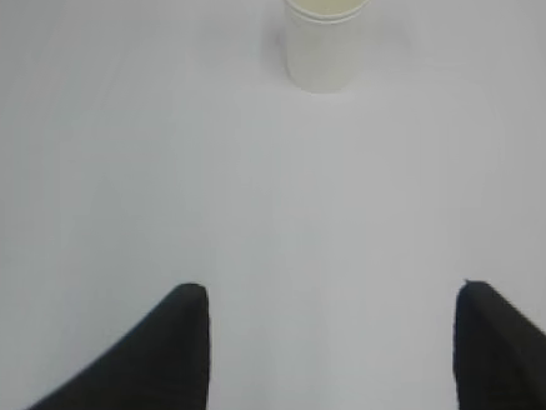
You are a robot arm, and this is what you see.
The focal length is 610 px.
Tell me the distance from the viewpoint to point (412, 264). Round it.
Estimated at 40cm.
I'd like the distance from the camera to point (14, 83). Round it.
49cm, roughly.
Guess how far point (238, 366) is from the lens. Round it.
I'd say 36cm.
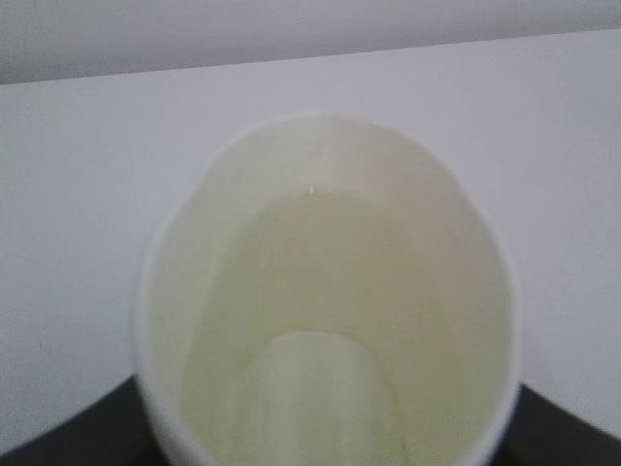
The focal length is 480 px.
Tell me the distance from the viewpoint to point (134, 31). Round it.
Estimated at 32cm.
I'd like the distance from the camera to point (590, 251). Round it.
19cm, roughly.
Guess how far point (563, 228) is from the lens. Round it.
I'd say 20cm.
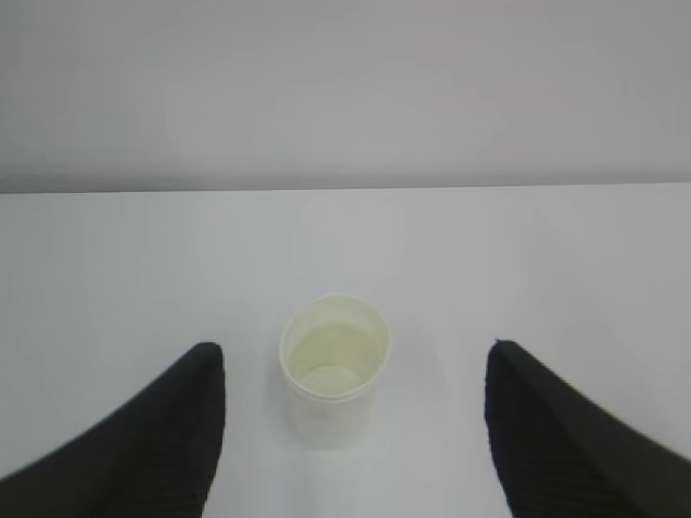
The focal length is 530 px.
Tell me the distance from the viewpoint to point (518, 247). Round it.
Estimated at 51cm.
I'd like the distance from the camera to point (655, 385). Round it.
40cm, roughly.
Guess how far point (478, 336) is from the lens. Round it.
I'd say 43cm.
